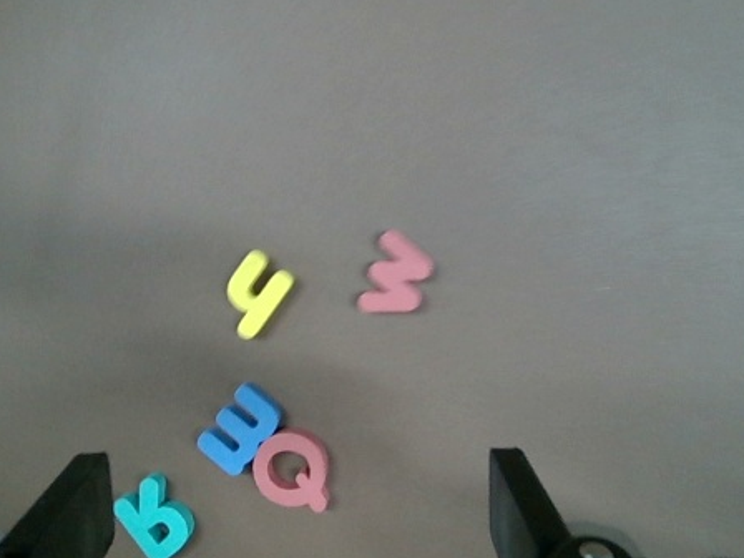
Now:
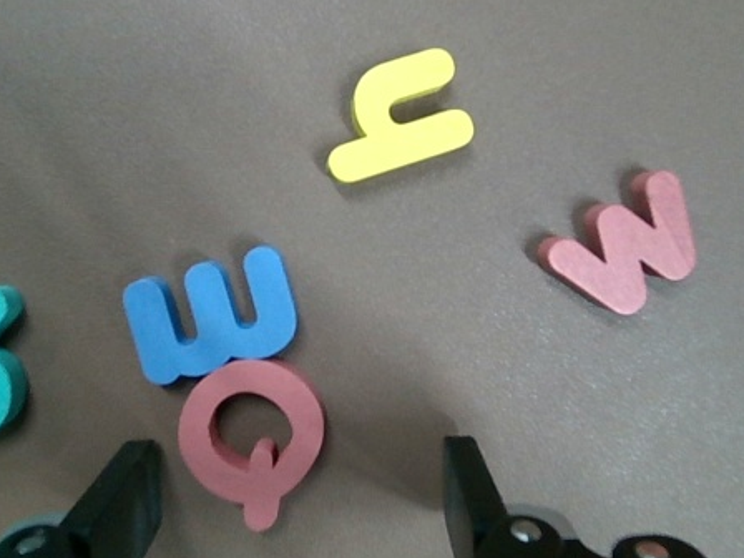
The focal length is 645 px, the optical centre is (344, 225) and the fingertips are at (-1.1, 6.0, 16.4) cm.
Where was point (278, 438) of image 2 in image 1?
[305, 464]
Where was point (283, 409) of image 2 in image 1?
[295, 451]
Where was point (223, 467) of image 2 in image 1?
[288, 492]
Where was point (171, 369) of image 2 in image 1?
[238, 464]
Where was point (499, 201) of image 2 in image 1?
[329, 291]
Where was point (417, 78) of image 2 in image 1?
[252, 270]
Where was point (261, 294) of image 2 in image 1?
[251, 407]
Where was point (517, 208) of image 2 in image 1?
[338, 289]
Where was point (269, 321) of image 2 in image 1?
[263, 416]
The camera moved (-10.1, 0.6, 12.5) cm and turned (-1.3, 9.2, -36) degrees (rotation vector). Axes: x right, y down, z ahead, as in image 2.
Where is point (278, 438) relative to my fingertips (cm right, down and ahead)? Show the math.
In image 1: (305, 464)
Lens distortion: small
Without the rotation = (305, 464) rotated by (1.3, -9.2, 36) degrees = (72, 355)
Shift in x = 72 − 278 = -206 px
Pixels from centre = 72 − 344 = -272 px
Depth = (focal length × move right − pixels from centre × move ahead) ÷ shift = (645 × (-10.1) − (-272) × 12.5) ÷ (-206) = (-6514.5 − (-3400)) ÷ (-206) = -3114.5 ÷ (-206) = 15.1 cm
Right of the camera = (x − centre x) × depth ÷ focal length = (278 − 344) × 15.1 ÷ 645 = -1.5 cm
Down from the camera = (y − centre y) × depth ÷ focal length = (438 − 225) × 15.1 ÷ 645 = 5.0 cm
From the fingertips = (right, down, depth) − fingertips = (-1.5, 5.0, 15.1) − (-1.1, 6.0, 16.4) = (-0.4, -1.0, -1.3) cm
Is that point where the fingertips would close? maybe
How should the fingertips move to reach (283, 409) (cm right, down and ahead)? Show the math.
In image 1: (295, 451)
Lens distortion: small
Without the rotation = (295, 451) rotated by (1.3, -9.2, 36) degrees = (71, 338)
Shift in x = 71 − 283 = -212 px
Pixels from centre = 71 − 344 = -273 px
Depth = (focal length × move right − pixels from centre × move ahead) ÷ shift = (645 × (-10.1) − (-273) × 12.5) ÷ (-212) = (-6514.5 − (-3412.5)) ÷ (-212) = -3102 ÷ (-212) = 14.6 cm
Right of the camera = (x − centre x) × depth ÷ focal length = (283 − 344) × 14.6 ÷ 645 = -1.4 cm
Down from the camera = (y − centre y) × depth ÷ focal length = (409 − 225) × 14.6 ÷ 645 = 4.2 cm
From the fingertips = (right, down, depth) − fingertips = (-1.4, 4.2, 14.6) − (-1.1, 6.0, 16.4) = (-0.3, -1.8, -1.8) cm
Is that point where the fingertips would close? no
